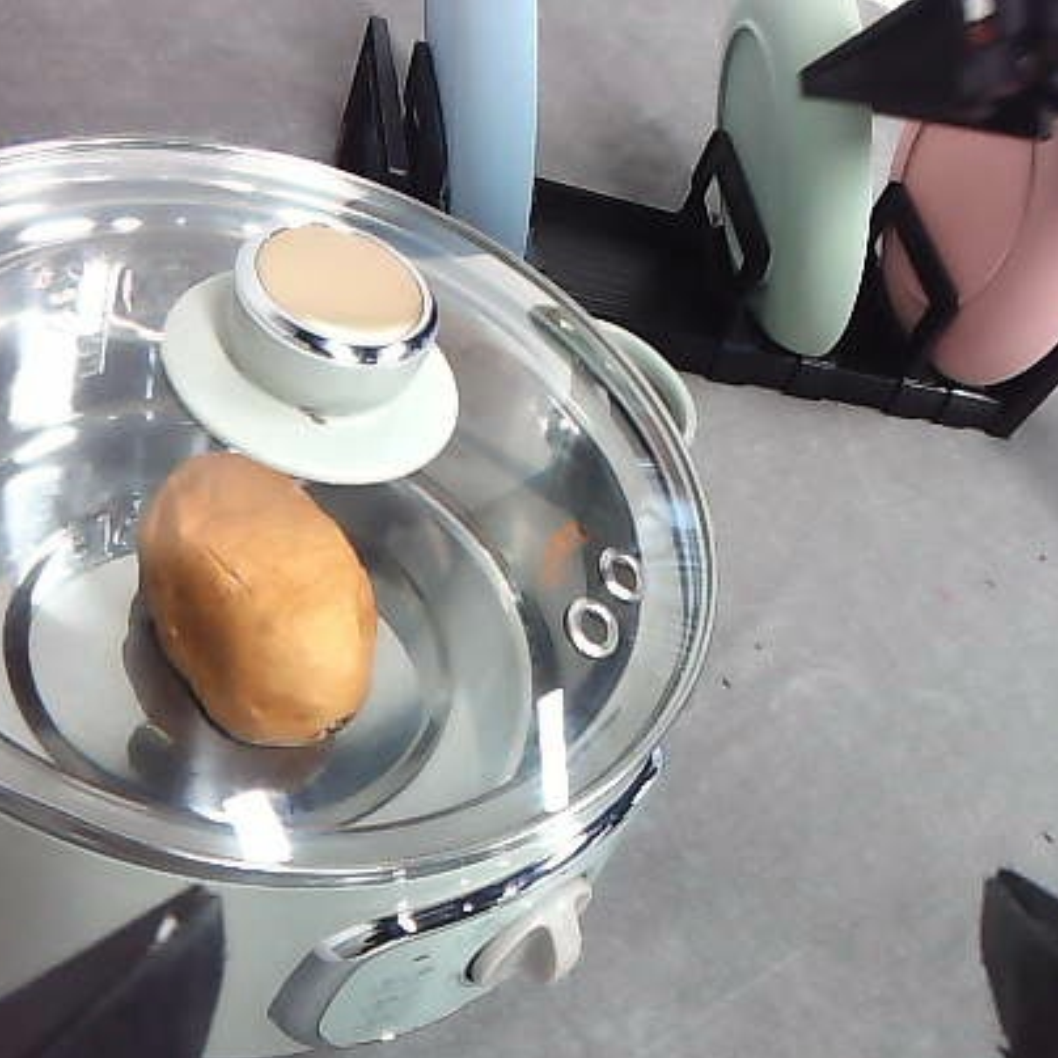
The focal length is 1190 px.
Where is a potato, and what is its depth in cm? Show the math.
Position in the image: (252, 580)
Edge pixels: (173, 473), (340, 724)
Apparent size = √((340 − 173)² + (724 − 473)²) = 301 px
Actual size ≈ 8.7 cm
Distance from the camera = focal length × actual size / apparent size = 1190 × 8.7 / 301 = 34.4 cm
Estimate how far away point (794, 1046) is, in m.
0.432
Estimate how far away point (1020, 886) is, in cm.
12.4
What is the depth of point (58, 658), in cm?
35.7
